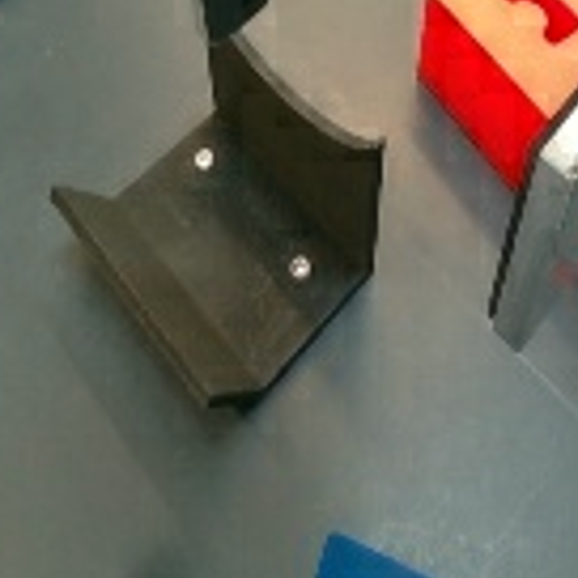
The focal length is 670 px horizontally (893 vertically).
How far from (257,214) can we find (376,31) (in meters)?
0.14

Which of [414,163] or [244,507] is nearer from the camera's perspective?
[244,507]

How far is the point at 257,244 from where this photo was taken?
0.34m

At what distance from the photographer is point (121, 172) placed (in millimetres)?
377

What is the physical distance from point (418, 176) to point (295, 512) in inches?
6.25

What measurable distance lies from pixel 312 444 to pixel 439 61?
184 mm

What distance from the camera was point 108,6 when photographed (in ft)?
1.44

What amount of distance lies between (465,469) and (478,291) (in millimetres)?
74

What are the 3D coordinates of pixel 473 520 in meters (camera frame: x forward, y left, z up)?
(0.287, -0.081, -0.076)

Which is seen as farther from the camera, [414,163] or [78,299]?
[414,163]

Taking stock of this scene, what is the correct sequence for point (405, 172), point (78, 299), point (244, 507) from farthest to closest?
point (405, 172) > point (78, 299) > point (244, 507)

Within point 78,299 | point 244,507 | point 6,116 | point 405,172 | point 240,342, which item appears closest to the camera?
point 244,507

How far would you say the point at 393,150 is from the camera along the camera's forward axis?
0.38 meters

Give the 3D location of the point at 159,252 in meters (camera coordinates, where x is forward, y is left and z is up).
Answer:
(0.343, 0.066, 0.014)

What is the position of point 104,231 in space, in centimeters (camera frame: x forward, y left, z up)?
(32.3, 8.8, 2.1)

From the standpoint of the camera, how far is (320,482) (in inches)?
11.68

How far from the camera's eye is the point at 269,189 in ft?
1.17

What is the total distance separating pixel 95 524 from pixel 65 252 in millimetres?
114

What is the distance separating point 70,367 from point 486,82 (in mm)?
239

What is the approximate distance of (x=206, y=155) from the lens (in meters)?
0.36

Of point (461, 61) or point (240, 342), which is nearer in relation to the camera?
point (240, 342)

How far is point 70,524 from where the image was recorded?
0.965ft

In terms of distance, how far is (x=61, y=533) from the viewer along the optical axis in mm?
292
